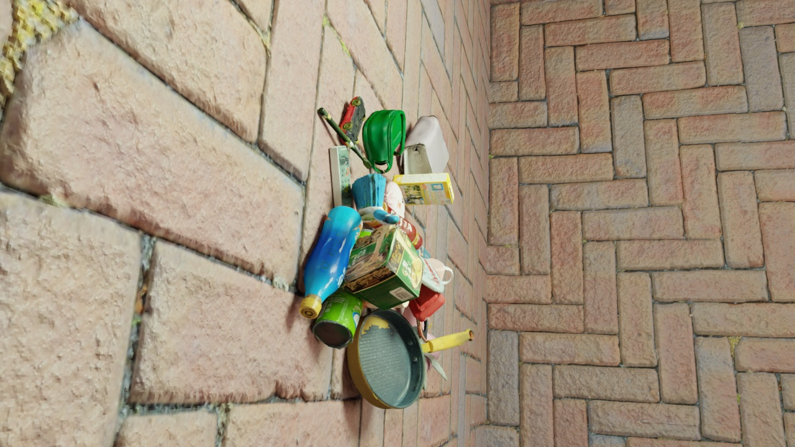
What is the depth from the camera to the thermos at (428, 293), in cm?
139.5
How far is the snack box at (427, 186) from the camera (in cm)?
141.8
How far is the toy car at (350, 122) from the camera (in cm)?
109.5
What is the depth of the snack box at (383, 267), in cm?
96.1
